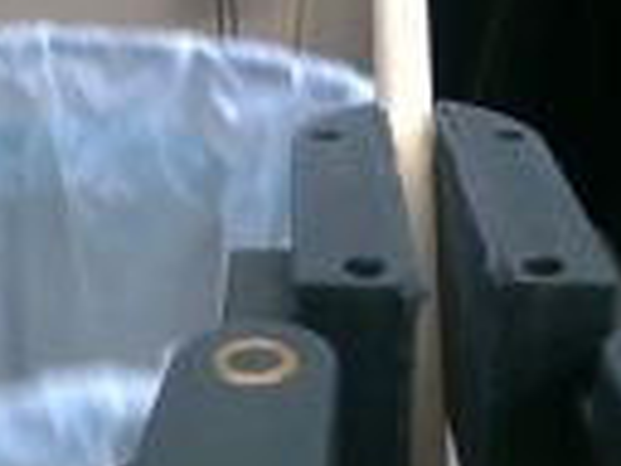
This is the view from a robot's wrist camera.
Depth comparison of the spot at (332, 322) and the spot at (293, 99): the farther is the spot at (293, 99).
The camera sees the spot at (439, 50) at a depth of 1740mm.
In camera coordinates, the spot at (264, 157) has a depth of 373mm.
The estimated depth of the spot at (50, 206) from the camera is 386mm.
